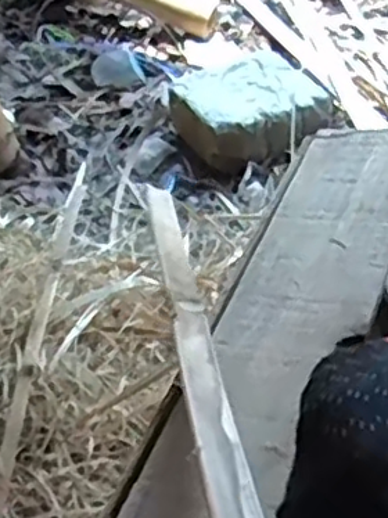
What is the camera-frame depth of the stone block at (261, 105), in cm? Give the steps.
Edge pixels: (177, 134), (321, 86)
Actual span across the view ≈ 24.0 cm
Span in the image = √((321 - 177)² + (134 - 86)²) = 152 px
Focal length ≈ 780 px
Depth = focal length · actual span / span in the image = 780 · 24.0 / 152 = 123.2 cm
